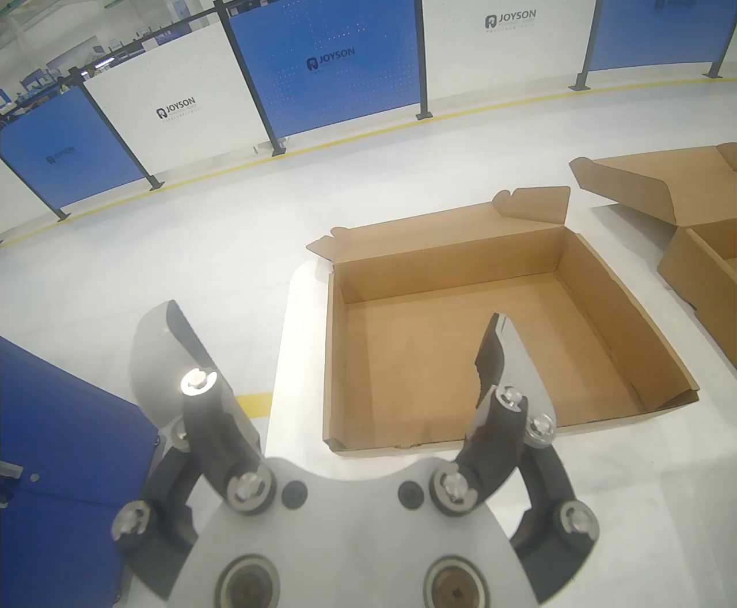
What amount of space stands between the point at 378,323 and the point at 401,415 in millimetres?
128

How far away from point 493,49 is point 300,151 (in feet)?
6.603

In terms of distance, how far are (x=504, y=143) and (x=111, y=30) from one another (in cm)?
358.3

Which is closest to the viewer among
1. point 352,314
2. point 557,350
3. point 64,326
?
point 557,350

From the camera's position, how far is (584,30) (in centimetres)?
210.9

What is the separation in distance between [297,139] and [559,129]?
245.8cm

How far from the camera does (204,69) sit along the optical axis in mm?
2294

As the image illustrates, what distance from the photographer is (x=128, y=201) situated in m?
3.090

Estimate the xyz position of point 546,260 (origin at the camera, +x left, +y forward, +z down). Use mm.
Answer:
(-260, 372, -59)

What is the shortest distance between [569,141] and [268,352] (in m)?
2.508

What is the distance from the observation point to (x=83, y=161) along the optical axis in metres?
2.793

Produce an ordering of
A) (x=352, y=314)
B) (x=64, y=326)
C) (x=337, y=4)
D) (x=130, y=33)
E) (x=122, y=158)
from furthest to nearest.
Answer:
(x=122, y=158), (x=130, y=33), (x=337, y=4), (x=64, y=326), (x=352, y=314)

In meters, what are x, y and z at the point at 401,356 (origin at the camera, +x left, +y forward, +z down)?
(-0.056, 0.346, 0.067)

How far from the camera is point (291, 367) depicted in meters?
0.367

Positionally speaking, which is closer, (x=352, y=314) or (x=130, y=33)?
(x=352, y=314)

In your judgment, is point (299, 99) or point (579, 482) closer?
point (579, 482)

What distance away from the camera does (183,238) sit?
2.229m

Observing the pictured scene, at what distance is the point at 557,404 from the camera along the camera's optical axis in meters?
0.273

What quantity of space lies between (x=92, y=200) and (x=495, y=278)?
4.642 m

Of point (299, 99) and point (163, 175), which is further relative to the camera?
point (163, 175)

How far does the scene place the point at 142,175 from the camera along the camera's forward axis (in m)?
3.023

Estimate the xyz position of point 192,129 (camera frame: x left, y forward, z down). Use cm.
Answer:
(168.3, 270.3, -176.9)

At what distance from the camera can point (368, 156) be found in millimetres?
2415
